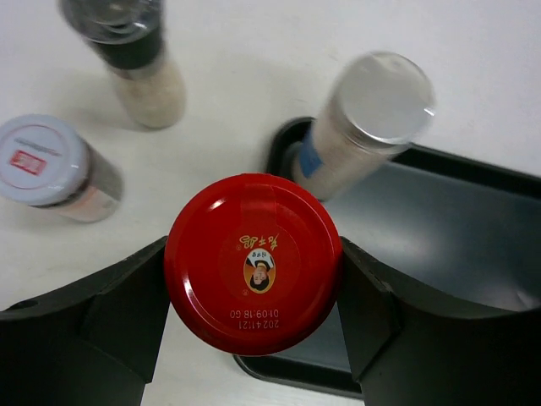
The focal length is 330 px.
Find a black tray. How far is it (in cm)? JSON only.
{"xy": [453, 222], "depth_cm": 33.8}
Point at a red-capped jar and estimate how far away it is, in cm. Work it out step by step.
Position in the image: (254, 245)
Edge pixels: (253, 174), (253, 354)
Span in pixels = 354 - 174 = 180 px
Physical span ~ 6.4 cm
Depth = focal length * physical span / span in pixels = 330 * 6.4 / 180 = 11.7 cm
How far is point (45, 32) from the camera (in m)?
0.33
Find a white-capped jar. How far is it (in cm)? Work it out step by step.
Position in the image: (51, 171)
Edge pixels: (46, 209), (71, 127)
Span in pixels = sqrt((71 - 46)**2 + (209 - 127)**2) = 86 px
Physical span ~ 5.9 cm
Depth = focal length * physical span / span in pixels = 330 * 5.9 / 86 = 22.6 cm
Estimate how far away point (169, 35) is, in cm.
34.6
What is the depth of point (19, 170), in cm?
21.1
